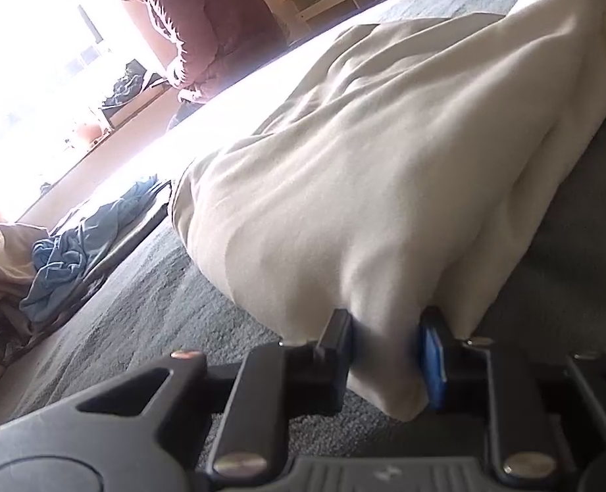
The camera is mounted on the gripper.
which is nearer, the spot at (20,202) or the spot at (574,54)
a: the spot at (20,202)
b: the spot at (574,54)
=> b
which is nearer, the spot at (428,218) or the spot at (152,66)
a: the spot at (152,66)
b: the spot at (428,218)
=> b
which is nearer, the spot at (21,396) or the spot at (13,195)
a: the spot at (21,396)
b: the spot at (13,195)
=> a
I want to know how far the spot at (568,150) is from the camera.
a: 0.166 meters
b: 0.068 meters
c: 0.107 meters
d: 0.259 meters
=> a
